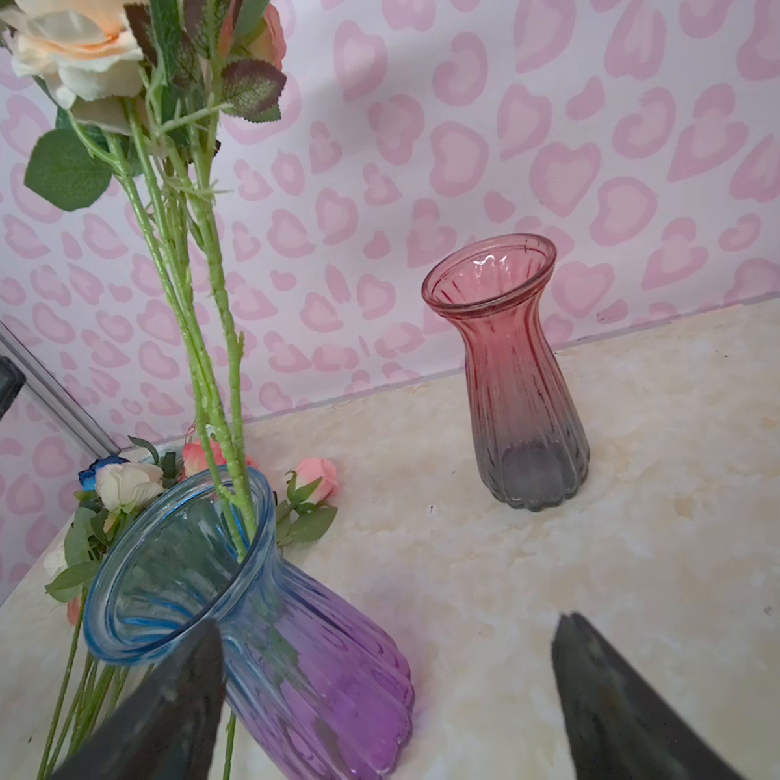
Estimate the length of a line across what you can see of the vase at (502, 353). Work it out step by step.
Real size: about 22.6 cm
Opposite edges: (483, 240), (528, 508)
Apparent size = sqrt((528 - 483)^2 + (508 - 240)^2) = 272 px
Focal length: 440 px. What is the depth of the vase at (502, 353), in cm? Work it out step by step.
Depth = focal length * real size / apparent size = 440 * 22.6 / 272 = 36.6 cm
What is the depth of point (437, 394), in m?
0.60
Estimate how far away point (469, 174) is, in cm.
50.2
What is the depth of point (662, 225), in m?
0.50
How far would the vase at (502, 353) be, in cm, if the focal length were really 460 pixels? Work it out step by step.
Depth = focal length * real size / apparent size = 460 * 22.6 / 272 = 38.2 cm
